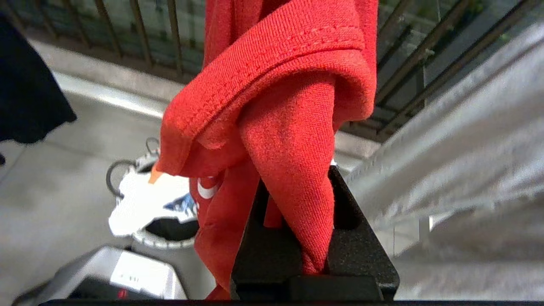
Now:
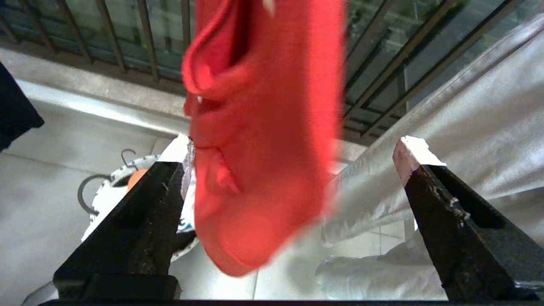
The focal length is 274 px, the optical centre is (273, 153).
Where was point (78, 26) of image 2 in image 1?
[111, 23]
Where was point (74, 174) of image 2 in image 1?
[101, 160]
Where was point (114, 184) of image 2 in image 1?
[138, 170]
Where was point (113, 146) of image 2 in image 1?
[138, 135]
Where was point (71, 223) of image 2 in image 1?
[98, 206]
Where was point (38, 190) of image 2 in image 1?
[69, 174]
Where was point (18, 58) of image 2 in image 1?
[56, 52]
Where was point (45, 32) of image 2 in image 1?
[81, 28]
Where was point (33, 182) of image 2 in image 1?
[64, 168]
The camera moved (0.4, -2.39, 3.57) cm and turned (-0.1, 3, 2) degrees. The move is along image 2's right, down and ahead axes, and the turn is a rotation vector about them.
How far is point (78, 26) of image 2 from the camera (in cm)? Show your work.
In image 1: (111, 23)
Lens distortion: small
Corrected for the turn = (111, 23) rotated by (0.1, -3, -2) degrees = (86, 24)
Disparity in x = 86 - 78 = 8 px, too small to triangulate
Estimated depth: about 90.6 cm
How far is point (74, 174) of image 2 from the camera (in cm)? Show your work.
In image 1: (101, 160)
Lens distortion: small
Corrected for the turn = (101, 160) rotated by (0.1, -3, -2) degrees = (81, 166)
Disparity in y = 166 - 174 = -8 px, too small to triangulate
Estimated depth: about 107.3 cm
